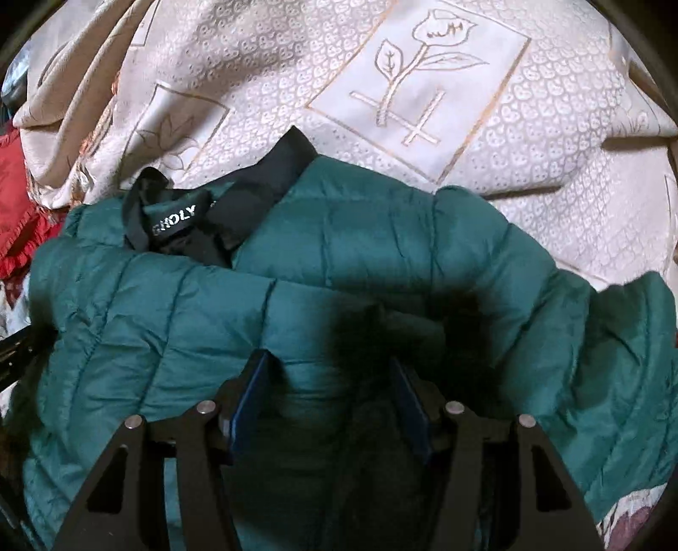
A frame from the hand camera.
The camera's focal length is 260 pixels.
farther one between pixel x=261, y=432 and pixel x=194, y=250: pixel x=194, y=250
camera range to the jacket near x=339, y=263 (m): 0.121
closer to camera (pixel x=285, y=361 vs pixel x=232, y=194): pixel x=285, y=361
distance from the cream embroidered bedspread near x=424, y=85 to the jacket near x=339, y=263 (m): 0.142
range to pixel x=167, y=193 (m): 0.164
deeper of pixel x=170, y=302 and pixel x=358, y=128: pixel x=358, y=128
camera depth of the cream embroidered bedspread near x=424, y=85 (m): 0.128
